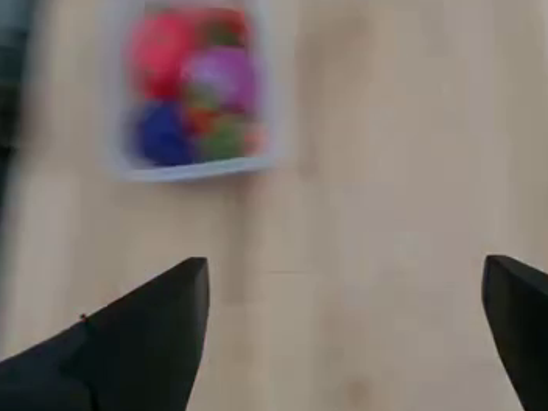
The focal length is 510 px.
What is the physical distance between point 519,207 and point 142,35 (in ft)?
0.972

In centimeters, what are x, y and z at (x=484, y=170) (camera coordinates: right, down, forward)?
(15.7, -2.6, 36.6)

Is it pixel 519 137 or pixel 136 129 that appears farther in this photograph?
pixel 519 137

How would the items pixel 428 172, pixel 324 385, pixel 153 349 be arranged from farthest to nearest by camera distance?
pixel 428 172
pixel 324 385
pixel 153 349

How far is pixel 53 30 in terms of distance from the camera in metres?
0.424

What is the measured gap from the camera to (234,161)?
32.6 centimetres

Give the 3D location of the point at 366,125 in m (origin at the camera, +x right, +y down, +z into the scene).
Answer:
(0.071, -0.061, 0.381)

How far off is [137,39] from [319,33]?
0.143 metres

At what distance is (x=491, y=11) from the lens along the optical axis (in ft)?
1.304

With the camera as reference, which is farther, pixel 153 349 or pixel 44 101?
pixel 44 101

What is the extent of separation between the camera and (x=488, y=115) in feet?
1.234

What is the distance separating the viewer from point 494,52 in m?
0.388

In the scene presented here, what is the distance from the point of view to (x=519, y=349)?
0.294ft

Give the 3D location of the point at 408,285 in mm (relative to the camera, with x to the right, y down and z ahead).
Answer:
(94, 56, 350)

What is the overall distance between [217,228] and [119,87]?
4.75 inches

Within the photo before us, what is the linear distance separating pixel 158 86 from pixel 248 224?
11.6 centimetres

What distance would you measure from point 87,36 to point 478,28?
0.320 metres

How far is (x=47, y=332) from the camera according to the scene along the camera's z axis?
0.361 m

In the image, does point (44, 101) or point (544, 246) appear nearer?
point (544, 246)

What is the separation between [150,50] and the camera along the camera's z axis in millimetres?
353

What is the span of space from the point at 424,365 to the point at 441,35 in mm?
254

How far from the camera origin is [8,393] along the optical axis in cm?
4.7

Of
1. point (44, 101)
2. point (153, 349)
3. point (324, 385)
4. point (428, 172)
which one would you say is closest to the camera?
point (153, 349)
